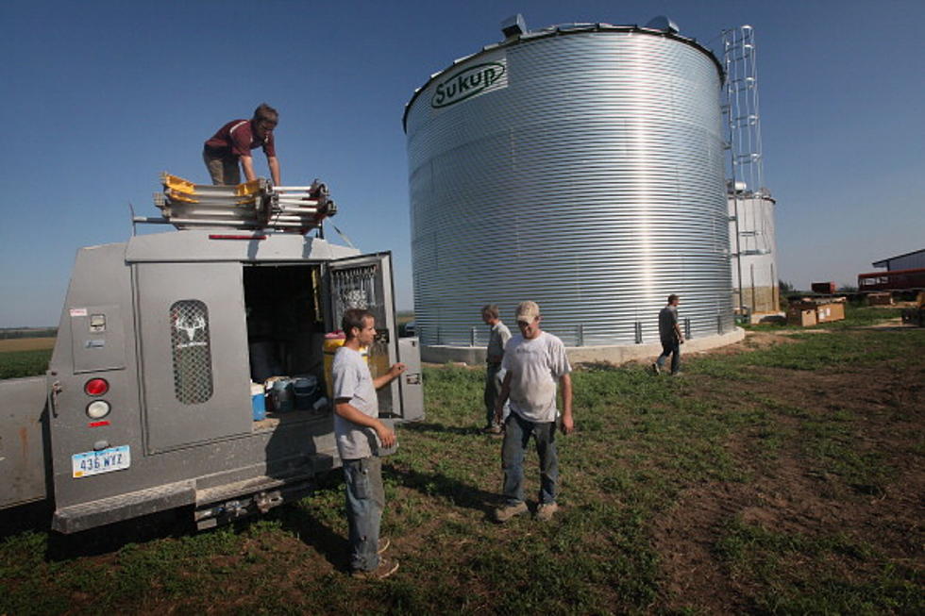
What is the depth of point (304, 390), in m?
5.262
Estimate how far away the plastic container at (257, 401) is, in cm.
499.0
